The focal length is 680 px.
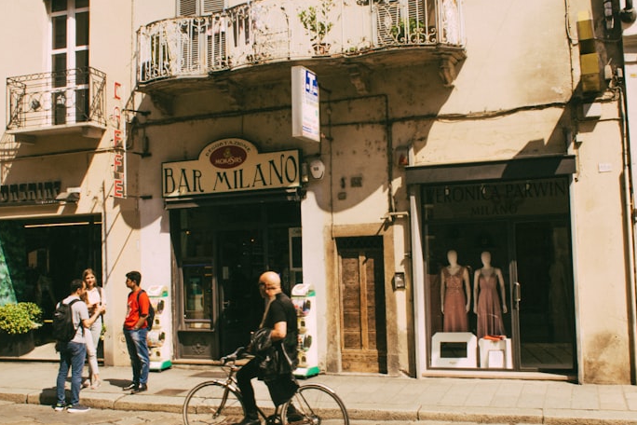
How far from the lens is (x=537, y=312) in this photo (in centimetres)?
1041

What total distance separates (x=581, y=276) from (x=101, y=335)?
8.62 meters

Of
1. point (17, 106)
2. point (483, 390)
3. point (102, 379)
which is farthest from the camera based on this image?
point (17, 106)

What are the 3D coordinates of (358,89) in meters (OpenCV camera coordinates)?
(0.65, -2.00, 11.15)

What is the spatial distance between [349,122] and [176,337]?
5.08 meters

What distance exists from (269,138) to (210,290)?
3038 millimetres

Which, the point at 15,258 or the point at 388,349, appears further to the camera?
the point at 15,258

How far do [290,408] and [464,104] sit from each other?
6.08 metres

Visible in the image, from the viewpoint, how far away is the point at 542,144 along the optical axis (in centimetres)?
1026

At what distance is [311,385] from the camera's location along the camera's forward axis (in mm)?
6482

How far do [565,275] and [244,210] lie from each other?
5.61 m

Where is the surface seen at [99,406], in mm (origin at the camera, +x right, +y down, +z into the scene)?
(-3090, 2736, 9624)

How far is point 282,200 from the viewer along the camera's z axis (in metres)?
11.8

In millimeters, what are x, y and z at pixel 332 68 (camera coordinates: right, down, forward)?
(215, -2296, 10880)

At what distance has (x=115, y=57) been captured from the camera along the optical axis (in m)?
13.2

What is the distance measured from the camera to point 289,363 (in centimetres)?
654

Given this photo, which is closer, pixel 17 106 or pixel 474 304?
pixel 474 304

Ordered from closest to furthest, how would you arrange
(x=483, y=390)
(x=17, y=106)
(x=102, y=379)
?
(x=483, y=390) < (x=102, y=379) < (x=17, y=106)

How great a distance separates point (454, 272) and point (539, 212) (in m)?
1.61

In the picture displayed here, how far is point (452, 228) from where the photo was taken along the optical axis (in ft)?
35.9

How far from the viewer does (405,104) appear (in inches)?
436

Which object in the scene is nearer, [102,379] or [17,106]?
[102,379]

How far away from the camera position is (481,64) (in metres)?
10.7
